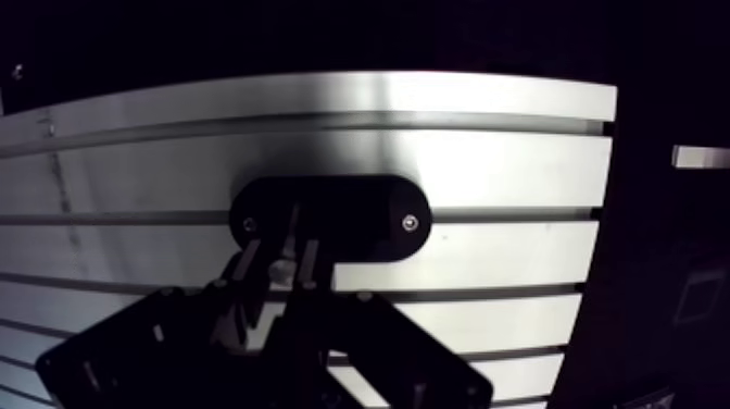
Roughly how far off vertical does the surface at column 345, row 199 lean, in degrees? Approximately 69 degrees
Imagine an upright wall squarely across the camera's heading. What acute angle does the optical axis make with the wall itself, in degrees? Approximately 20 degrees
